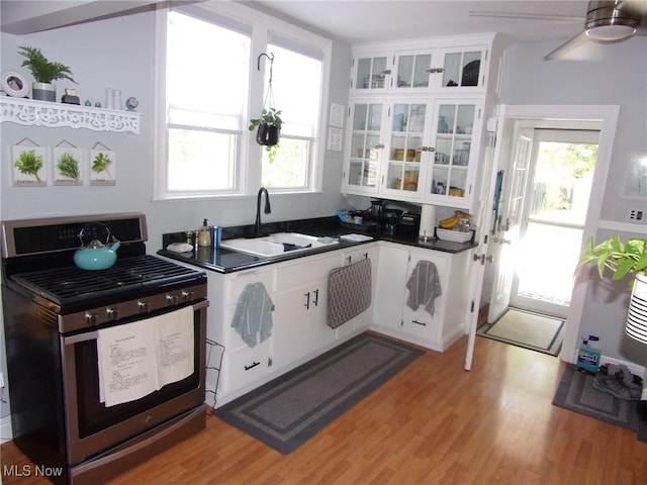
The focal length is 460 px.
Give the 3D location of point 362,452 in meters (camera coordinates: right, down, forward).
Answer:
(0.21, 1.14, 2.52)

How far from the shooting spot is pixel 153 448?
2.31 metres

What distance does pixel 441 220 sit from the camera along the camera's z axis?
428cm

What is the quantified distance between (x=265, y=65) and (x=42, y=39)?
1.57 m

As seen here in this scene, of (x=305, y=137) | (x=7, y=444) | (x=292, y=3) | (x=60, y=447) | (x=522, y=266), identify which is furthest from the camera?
(x=522, y=266)

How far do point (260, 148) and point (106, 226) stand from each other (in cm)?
138

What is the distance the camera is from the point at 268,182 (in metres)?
3.75

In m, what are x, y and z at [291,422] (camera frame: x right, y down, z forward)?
(-0.19, 1.06, 2.72)

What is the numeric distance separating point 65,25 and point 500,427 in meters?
3.21

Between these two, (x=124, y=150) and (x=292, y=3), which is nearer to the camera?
(x=124, y=150)

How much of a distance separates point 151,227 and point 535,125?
3.88m

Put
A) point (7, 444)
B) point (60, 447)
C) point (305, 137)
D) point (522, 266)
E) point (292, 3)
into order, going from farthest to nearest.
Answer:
point (522, 266)
point (305, 137)
point (292, 3)
point (7, 444)
point (60, 447)

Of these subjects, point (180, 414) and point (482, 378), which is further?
point (482, 378)

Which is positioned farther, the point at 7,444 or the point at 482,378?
the point at 482,378

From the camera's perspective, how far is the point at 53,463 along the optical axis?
81.9 inches

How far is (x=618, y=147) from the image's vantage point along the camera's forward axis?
3.52 metres

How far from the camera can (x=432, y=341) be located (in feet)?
12.7

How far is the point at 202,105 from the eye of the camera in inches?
123

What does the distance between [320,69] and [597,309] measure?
306cm

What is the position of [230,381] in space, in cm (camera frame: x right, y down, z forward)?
(-56, 84, 280)

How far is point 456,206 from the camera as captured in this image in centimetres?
394

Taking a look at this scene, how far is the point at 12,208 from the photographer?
7.25 feet

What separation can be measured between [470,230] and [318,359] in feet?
5.83
